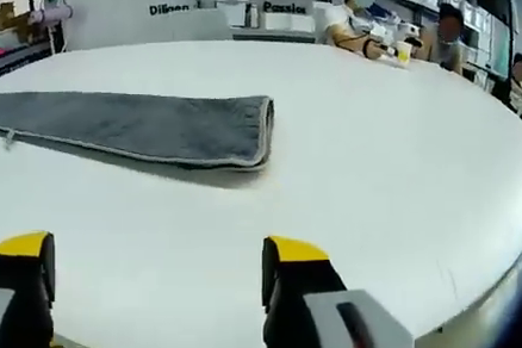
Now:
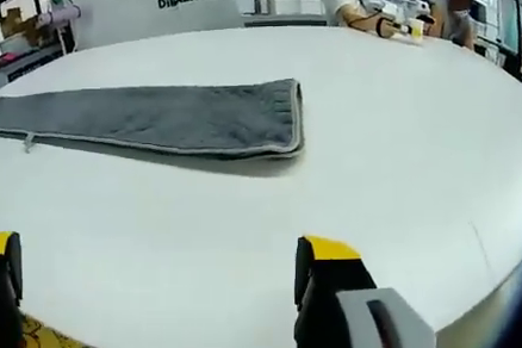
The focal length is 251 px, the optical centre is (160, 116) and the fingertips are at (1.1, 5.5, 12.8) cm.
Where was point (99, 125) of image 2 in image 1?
[77, 128]
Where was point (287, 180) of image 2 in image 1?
[250, 192]
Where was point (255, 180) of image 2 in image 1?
[218, 190]
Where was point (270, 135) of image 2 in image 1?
[237, 148]
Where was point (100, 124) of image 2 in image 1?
[78, 127]
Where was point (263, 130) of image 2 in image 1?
[231, 143]
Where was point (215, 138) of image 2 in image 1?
[183, 148]
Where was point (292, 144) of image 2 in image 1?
[256, 158]
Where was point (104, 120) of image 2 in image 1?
[82, 124]
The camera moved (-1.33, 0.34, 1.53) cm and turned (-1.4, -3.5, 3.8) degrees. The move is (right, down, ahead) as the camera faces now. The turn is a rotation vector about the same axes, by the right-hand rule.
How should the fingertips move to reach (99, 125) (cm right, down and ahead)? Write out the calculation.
In image 1: (77, 128)
Lens distortion: small
Without the rotation = (77, 128) rotated by (1.4, 3.5, -3.8) degrees = (95, 127)
Disparity in x = 95 - 99 = -4 px, too small to triangulate
Depth ≈ 34.5 cm
Right of the camera ≈ -8.6 cm
Down from the camera ≈ 1.2 cm
Offset = (right, down, depth) - fingertips = (-8.6, 1.2, 34.5) - (1.1, 5.5, 12.8) = (-9.7, -4.3, 21.7) cm
Would closing now pinch that exact spot? no
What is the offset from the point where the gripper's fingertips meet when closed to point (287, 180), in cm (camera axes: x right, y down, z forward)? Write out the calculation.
In image 1: (250, 192)
Lens distortion: too large to triangulate
Depth ≈ 20.4 cm
Right of the camera ≈ 11.7 cm
Down from the camera ≈ 5.8 cm
Offset = (right, down, depth) - fingertips = (11.7, 5.8, 20.4) - (1.1, 5.5, 12.8) = (10.6, 0.3, 7.6) cm
Would closing now pinch that exact spot? no
